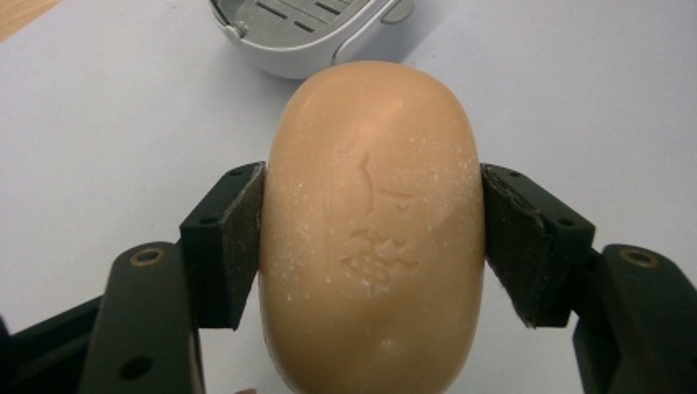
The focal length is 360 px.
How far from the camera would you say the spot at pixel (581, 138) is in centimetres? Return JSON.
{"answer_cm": 20.9}
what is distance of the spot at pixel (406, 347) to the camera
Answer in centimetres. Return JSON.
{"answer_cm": 7.5}
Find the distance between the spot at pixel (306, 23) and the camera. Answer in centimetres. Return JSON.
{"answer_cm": 18.9}
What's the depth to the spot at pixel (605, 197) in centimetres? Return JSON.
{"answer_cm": 20.0}
